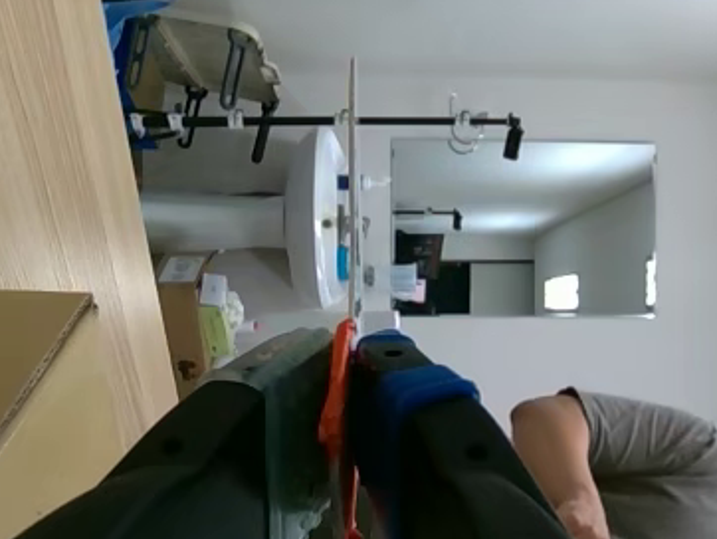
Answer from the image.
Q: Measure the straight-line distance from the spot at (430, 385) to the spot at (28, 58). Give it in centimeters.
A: 35.8cm.
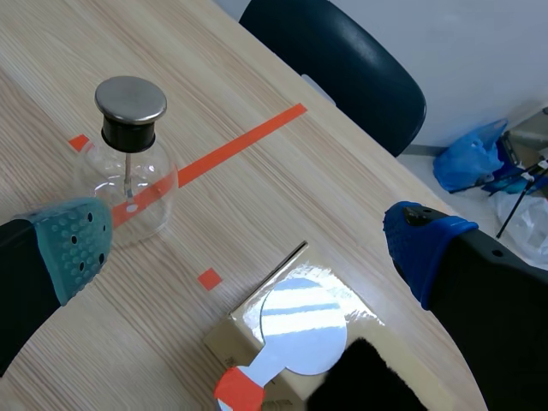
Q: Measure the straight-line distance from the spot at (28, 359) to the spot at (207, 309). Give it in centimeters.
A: 14.7cm.
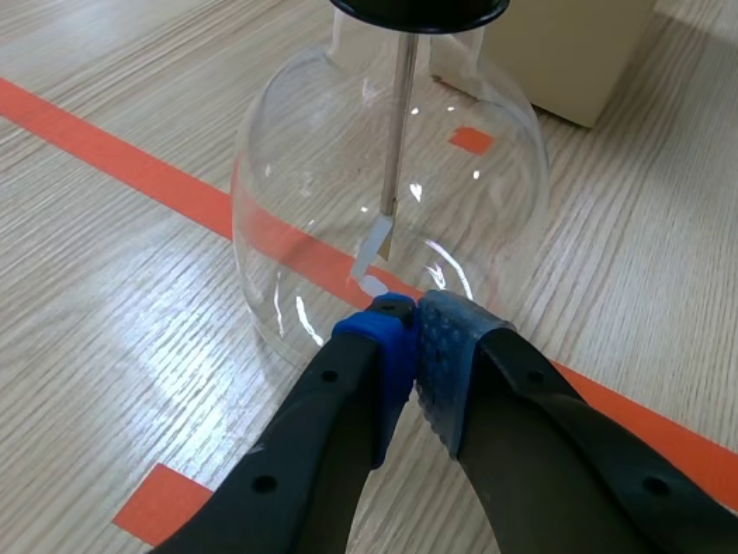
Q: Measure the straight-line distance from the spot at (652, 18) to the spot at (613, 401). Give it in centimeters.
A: 31.1cm.
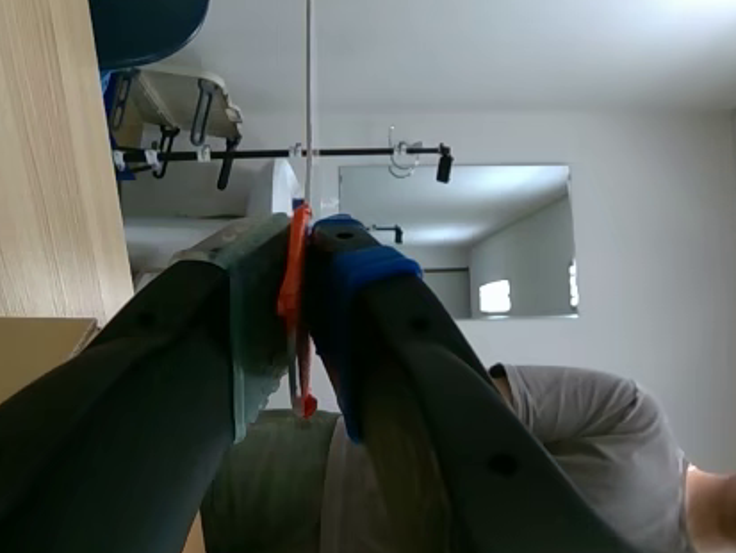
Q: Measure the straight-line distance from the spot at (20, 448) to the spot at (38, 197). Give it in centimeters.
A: 38.5cm.
